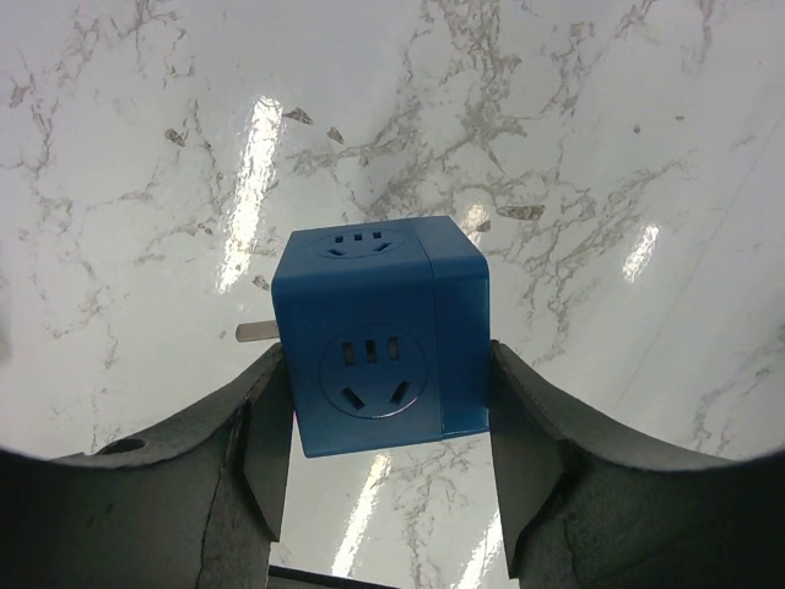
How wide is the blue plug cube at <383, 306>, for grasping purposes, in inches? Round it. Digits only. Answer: 2
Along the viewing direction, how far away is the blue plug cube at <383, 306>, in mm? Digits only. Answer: 127
